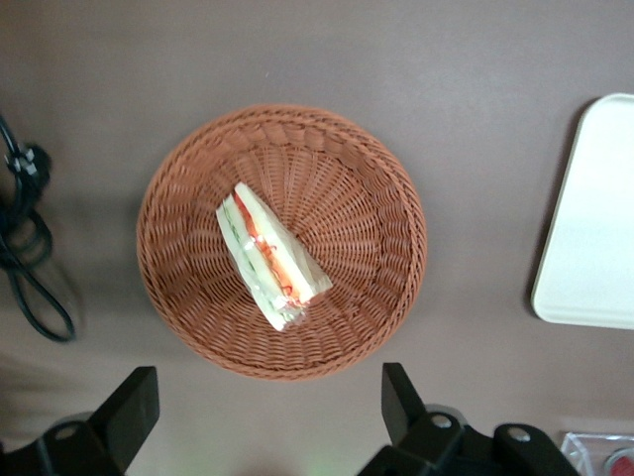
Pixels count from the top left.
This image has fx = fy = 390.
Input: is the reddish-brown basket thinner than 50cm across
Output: Yes.
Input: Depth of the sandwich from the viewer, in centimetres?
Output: Around 34.8cm.
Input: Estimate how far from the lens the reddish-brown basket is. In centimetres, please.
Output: Close to 37.6cm.
